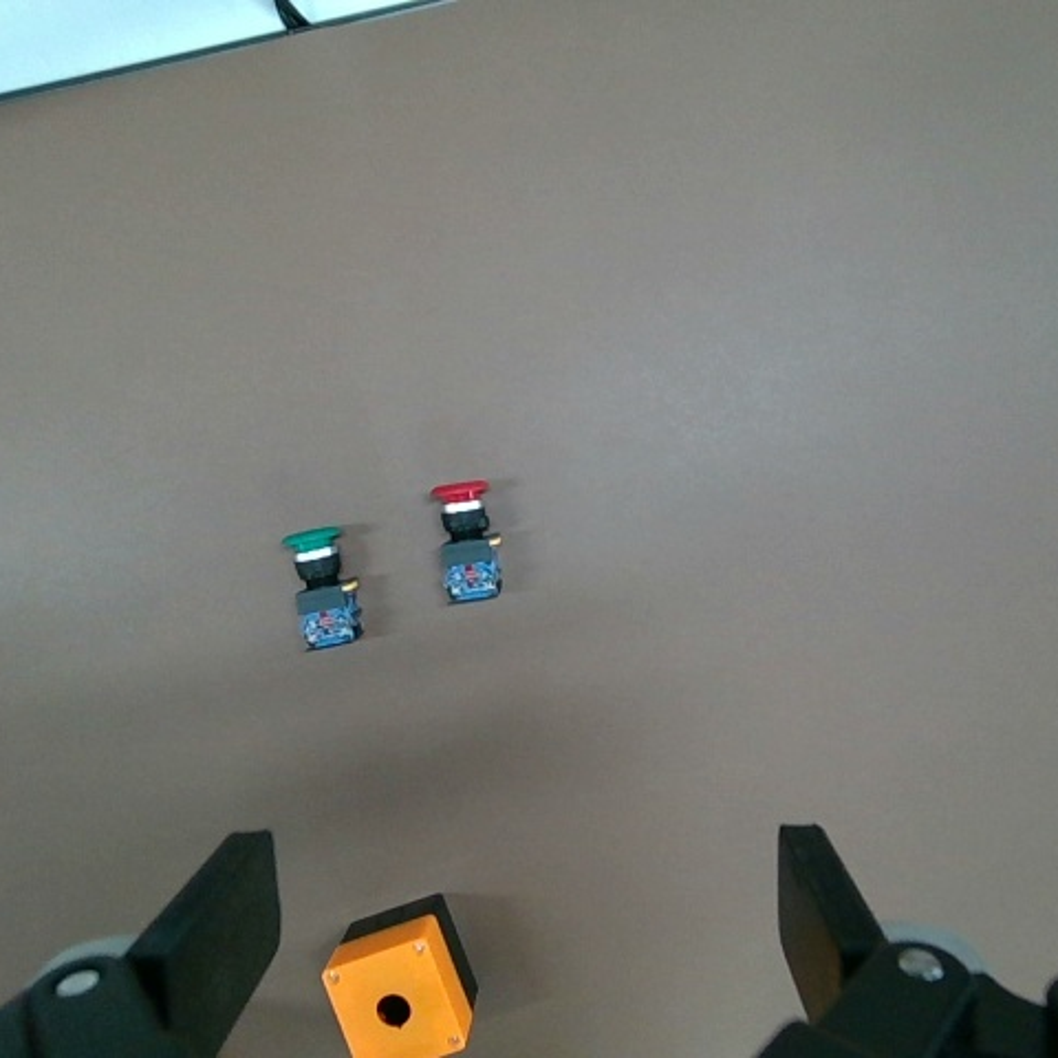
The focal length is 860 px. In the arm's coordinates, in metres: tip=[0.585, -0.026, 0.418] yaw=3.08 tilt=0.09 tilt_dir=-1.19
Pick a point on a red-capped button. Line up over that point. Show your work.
Red-capped button: pixel (466, 541)
Going straight down, the gripper lands at: (589, 599)
Offset right in the picture ≈ -0.080 m
Offset up in the picture ≈ 0.042 m
Picture right, in the arm's axes = (cos(yaw), sin(yaw)) = (cos(3.08), sin(3.08)) = (-0.998, 0.062)
Picture up, in the arm's axes = (-sin(yaw), cos(yaw)) = (-0.062, -0.998)
Move = offset right × picture right + offset up × picture up = -0.080 × (-0.998, 0.062) + 0.042 × (-0.062, -0.998) = (0.077, -0.047) m
Target = tip + move = (0.585, -0.026) + (0.077, -0.047) = (0.662, -0.073) m
Length of the move = √(0.077² + (-0.047)²) = 0.090 m
Lined up before moving (within 0.02 m)? 0.090 ≥ 0.02, so no
